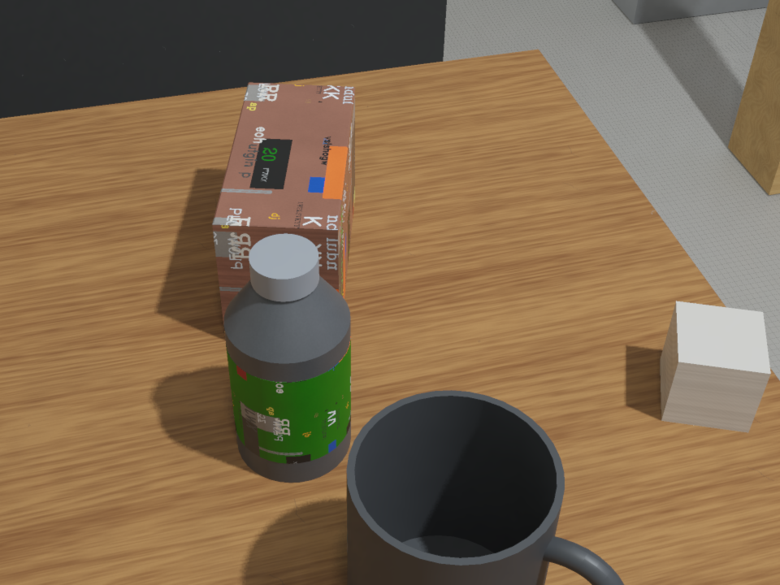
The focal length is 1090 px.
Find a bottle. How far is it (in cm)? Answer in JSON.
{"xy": [289, 363], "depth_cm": 47.6}
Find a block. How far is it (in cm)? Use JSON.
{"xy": [713, 366], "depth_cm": 53.6}
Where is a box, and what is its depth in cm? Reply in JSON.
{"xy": [288, 179], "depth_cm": 57.4}
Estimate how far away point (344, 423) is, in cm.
52.9
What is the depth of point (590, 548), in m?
0.509
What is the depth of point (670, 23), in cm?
227.0
